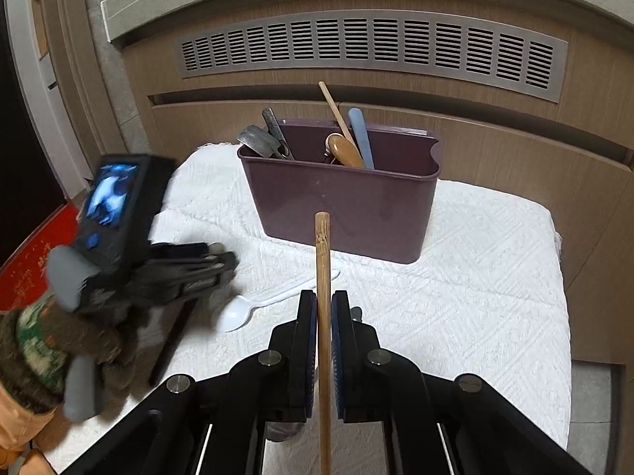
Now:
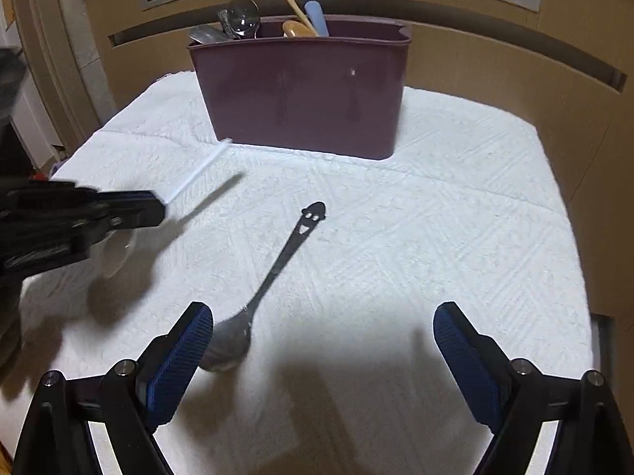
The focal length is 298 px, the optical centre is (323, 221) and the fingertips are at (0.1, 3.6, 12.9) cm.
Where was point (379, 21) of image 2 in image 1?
[413, 131]
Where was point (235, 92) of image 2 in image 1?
[284, 200]
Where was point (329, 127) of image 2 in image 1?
[366, 237]
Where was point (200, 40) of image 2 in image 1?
[251, 145]
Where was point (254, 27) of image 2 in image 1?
[298, 133]
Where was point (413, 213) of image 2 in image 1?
[433, 317]
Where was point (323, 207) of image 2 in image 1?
[360, 312]
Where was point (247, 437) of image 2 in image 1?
out of view
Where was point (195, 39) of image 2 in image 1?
[246, 144]
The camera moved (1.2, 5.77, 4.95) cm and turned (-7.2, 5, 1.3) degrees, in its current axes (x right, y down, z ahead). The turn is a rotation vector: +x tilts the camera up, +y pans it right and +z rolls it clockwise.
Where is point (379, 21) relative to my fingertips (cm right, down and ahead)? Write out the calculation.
In image 1: (413, 131)
Lens distortion: too large to triangulate
Depth by eye ≈ 22.2 cm
Right of the camera ≈ 5.1 cm
Down from the camera ≈ -18.1 cm
From the fingertips = (right, down, depth) - fingertips = (5.1, -18.1, 22.2) - (0.1, 3.6, 12.9) = (5.0, -21.7, 9.3) cm
Is that point where the fingertips would close? no
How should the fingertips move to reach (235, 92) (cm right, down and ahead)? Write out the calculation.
In image 1: (284, 200)
Lens distortion: too large to triangulate
Depth by eye ≈ 23.3 cm
Right of the camera ≈ -7.6 cm
Down from the camera ≈ -11.2 cm
From the fingertips = (right, down, depth) - fingertips = (-7.6, -11.2, 23.3) - (0.1, 3.6, 12.9) = (-7.7, -14.8, 10.4) cm
Is that point where the fingertips would close? no
